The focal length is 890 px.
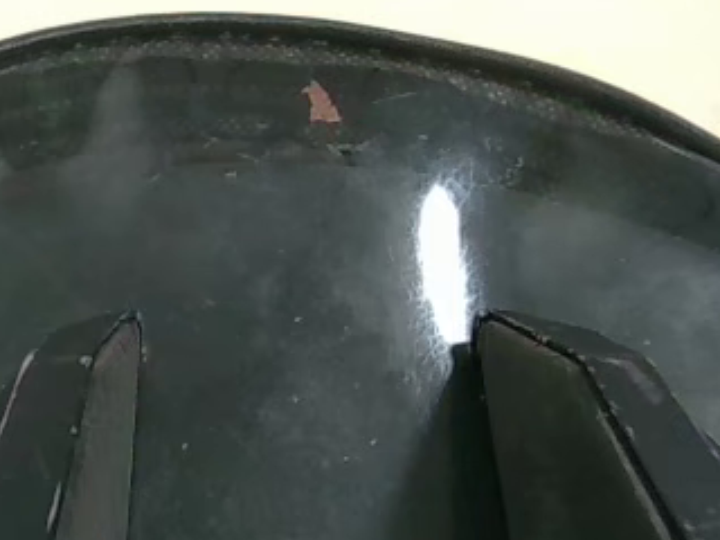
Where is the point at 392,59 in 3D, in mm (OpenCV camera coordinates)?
(5, -31, 134)

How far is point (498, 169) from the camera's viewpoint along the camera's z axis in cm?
12.6

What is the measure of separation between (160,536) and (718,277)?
7.6 cm

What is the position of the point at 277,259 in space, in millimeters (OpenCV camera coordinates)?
(-11, -1, 119)

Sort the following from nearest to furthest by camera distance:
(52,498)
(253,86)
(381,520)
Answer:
(52,498) → (381,520) → (253,86)

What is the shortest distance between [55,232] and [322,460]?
49mm

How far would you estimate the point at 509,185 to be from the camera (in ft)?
0.41

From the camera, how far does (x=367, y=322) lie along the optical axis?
0.11 m

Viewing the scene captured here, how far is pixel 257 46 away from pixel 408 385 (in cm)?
5.9

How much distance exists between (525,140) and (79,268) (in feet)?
0.21

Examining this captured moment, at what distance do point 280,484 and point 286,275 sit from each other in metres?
0.03

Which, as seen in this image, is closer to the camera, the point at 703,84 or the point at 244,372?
the point at 244,372

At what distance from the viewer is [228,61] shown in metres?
0.13

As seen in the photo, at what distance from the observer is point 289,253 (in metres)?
0.12

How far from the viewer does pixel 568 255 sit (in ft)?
0.39

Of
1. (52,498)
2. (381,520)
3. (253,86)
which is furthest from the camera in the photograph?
(253,86)

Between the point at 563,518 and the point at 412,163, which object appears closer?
the point at 563,518

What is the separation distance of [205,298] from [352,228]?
0.073ft

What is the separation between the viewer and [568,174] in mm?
125

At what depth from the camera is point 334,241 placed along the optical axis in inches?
4.74

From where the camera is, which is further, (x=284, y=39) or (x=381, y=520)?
(x=284, y=39)

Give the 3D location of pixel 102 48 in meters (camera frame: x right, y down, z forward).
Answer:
(-0.040, -0.035, 0.134)

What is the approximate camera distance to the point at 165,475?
9.9 centimetres
